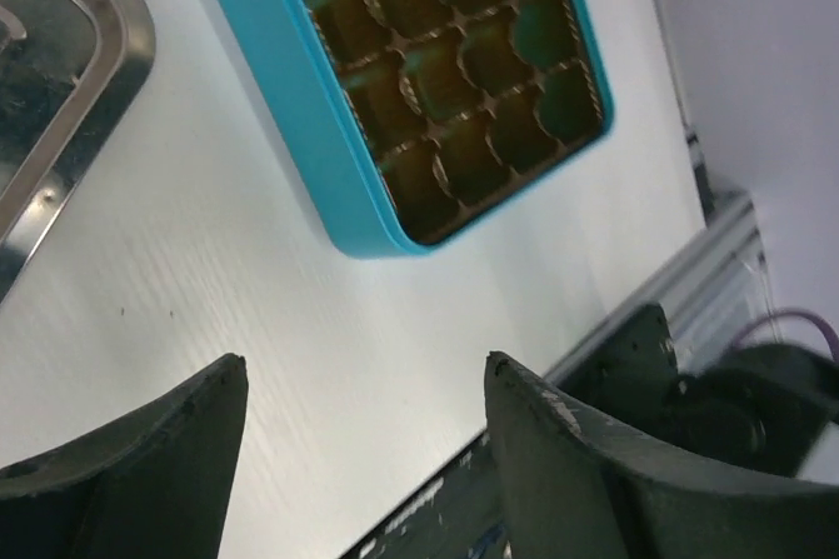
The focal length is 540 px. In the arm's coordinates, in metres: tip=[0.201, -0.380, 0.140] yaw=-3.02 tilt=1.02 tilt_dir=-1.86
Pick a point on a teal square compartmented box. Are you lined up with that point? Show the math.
Teal square compartmented box: at (438, 98)
Spot straight below the gripper: (219, 340)
Offset right in the picture ≈ 0.097 m
Offset up in the picture ≈ 0.120 m
Picture right, in the arm's axes = (cos(yaw), sin(yaw)) = (cos(-3.02), sin(-3.02)) = (-0.993, -0.121)
Picture up, in the arm's axes = (-sin(yaw), cos(yaw)) = (0.121, -0.993)
Move = offset right · picture right + offset up · picture up = 0.097 · (-0.993, -0.121) + 0.120 · (0.121, -0.993) = (-0.082, -0.131) m
New position = tip + move = (0.201, -0.380) + (-0.082, -0.131) = (0.119, -0.511) m
Length of the move = √((-0.082)² + (-0.131)²) = 0.155 m
Lined up (within 0.02 m)? 0.155 ≥ 0.02, so no
